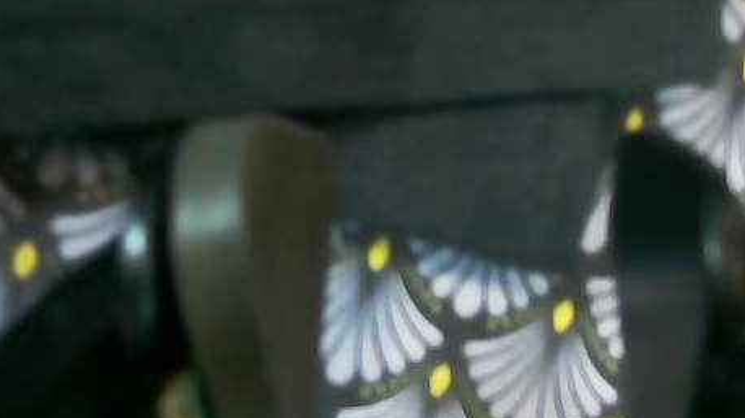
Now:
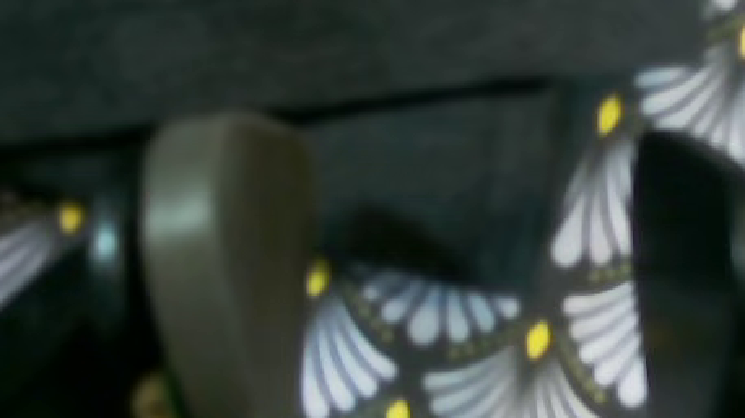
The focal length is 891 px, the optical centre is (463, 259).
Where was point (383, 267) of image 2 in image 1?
[438, 246]
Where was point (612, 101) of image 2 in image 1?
[636, 112]
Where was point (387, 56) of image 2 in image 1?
[461, 65]
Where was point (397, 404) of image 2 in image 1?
[441, 367]
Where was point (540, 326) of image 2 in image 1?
[566, 303]
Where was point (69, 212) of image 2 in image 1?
hidden
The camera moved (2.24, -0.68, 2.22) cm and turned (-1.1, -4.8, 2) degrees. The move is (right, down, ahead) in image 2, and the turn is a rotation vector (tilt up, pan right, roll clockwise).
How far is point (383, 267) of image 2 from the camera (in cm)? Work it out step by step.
Match in image 1: (438, 246)
Lens distortion: small
Corrected for the turn = (438, 246) rotated by (1.1, 4.8, -2) degrees = (512, 228)
Shift in x = 512 - 383 = 129 px
Pixels from centre = 512 - 463 = 49 px
Depth = (focal length * move right - pixels from centre * move ahead) / shift = (891 * 2.24 - 49 * 2.22) / 129 = (1995.84 - 108.78) / 129 = 1887.06 / 129 = 14.6 cm
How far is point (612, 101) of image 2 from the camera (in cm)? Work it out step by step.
Match in image 1: (636, 112)
Lens distortion: small
Corrected for the turn = (636, 112) rotated by (1.1, 4.8, -2) degrees = (710, 84)
Shift in x = 710 - 612 = 98 px
Pixels from centre = 710 - 463 = 247 px
Depth = (focal length * move right - pixels from centre * move ahead) / shift = (891 * 2.24 - 247 * 2.22) / 98 = (1995.84 - 548.34) / 98 = 1447.5 / 98 = 14.8 cm
